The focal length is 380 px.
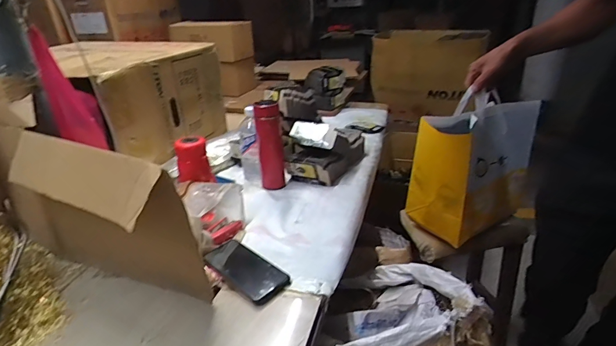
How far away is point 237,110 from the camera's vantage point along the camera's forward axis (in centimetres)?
167.1

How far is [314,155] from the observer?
987 millimetres

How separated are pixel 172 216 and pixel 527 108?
37.41 inches

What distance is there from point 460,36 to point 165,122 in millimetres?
1852

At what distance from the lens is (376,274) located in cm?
84.8

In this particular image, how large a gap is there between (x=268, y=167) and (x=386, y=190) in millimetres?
552

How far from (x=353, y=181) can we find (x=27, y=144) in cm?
70.5

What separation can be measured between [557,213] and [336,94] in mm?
917

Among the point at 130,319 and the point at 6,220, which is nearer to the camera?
the point at 130,319

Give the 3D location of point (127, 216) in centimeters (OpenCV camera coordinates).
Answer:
(-24.0, 5.8, 50.2)

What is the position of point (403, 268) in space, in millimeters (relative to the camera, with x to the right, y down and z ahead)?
(205, 206, 816)

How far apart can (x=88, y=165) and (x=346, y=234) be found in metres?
0.477

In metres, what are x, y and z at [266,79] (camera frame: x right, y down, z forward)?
(-0.237, -0.536, 2.158)

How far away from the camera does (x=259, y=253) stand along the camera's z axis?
712 mm

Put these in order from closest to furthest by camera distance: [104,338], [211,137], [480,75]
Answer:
[104,338]
[480,75]
[211,137]

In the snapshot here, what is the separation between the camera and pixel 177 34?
1.813 meters

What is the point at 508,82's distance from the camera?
1067mm

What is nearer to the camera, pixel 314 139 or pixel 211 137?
pixel 314 139

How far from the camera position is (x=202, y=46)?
46.44 inches

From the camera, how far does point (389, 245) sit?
93.7 cm

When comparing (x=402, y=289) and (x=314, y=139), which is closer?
(x=402, y=289)

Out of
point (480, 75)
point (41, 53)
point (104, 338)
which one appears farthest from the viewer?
point (480, 75)

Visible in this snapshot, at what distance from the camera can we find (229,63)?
5.823ft
